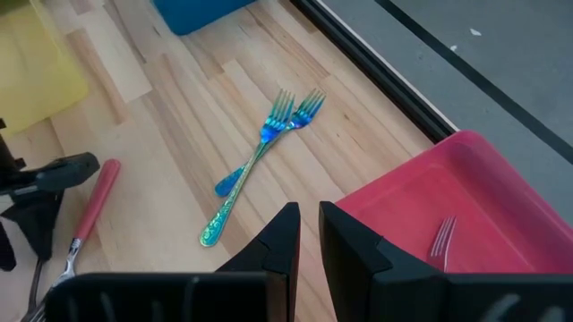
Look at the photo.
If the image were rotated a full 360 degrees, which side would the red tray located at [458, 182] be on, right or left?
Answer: Right.
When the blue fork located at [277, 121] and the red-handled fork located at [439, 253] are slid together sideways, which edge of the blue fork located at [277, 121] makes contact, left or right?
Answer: Right.
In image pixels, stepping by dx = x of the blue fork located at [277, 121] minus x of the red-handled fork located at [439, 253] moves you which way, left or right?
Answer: Left.
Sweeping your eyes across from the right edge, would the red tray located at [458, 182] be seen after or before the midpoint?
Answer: Before.
